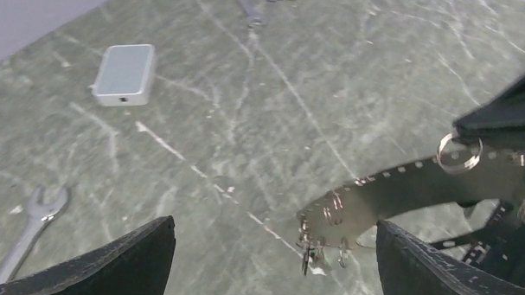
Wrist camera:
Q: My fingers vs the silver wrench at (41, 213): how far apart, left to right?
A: 288mm to the left or so.
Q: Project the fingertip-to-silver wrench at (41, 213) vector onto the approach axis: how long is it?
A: Estimated 163mm.
